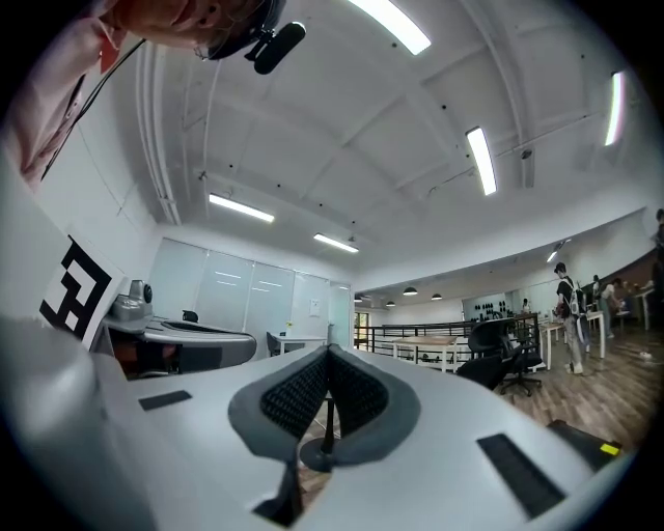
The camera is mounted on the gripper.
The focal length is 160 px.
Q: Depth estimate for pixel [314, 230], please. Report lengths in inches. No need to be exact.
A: 166in
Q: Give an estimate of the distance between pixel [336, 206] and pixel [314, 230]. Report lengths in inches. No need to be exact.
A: 38in
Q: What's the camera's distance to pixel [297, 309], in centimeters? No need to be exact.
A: 379cm
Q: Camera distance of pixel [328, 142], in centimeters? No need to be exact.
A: 214cm
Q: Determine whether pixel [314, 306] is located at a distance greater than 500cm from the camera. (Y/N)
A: N
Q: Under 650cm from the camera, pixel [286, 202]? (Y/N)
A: Y
